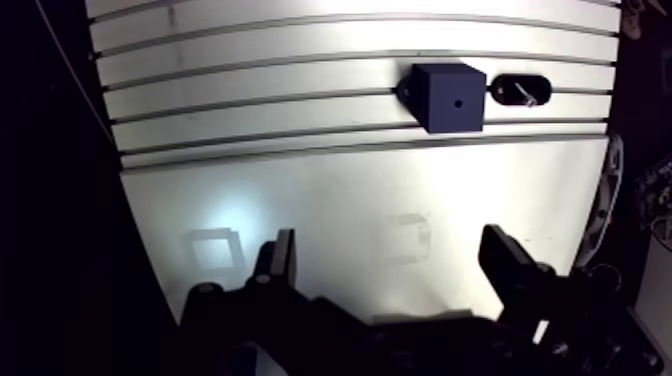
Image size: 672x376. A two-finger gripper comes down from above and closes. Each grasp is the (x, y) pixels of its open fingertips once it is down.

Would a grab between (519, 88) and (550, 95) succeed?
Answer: No

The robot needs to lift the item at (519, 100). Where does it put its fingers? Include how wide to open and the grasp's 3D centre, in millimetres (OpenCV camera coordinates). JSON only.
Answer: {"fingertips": [[527, 71], [527, 116]], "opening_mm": 67, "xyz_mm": [292, -138, 476]}

